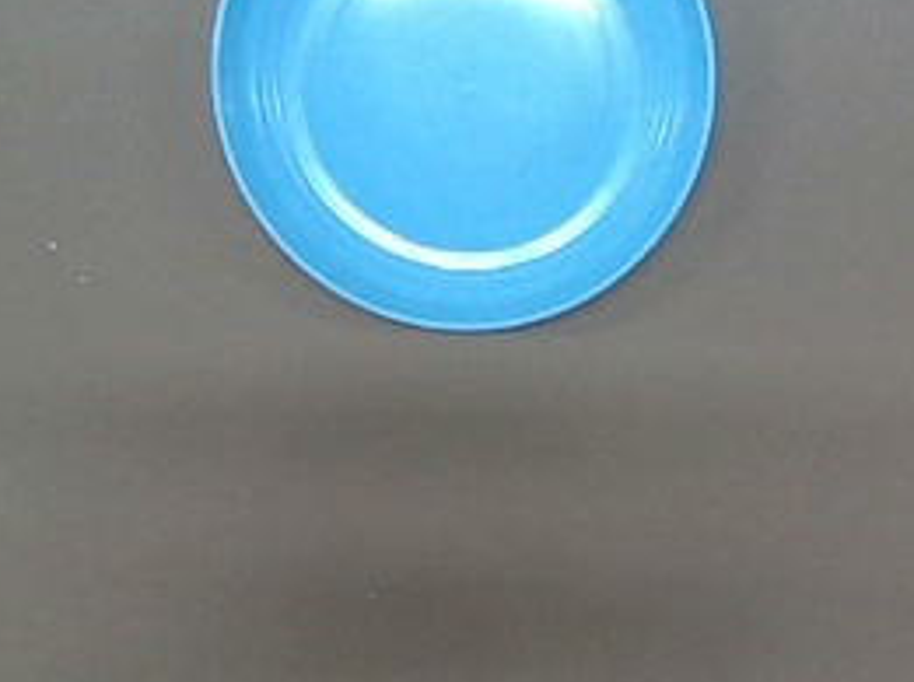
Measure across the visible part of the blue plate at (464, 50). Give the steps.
Real size ≈ 19.6 cm
Edges: (215, 75), (712, 75)
Size in the image = 712 - 215 = 497 px
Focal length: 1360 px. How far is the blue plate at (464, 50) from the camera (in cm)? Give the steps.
Depth = focal length · real size / size in the image = 1360 · 19.6 / 497 = 53.6 cm
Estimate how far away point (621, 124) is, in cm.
55.4
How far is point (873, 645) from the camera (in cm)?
61.7
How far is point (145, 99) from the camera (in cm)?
55.6
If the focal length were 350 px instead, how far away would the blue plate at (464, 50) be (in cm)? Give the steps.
Depth = focal length · real size / size in the image = 350 · 19.6 / 497 = 13.8 cm
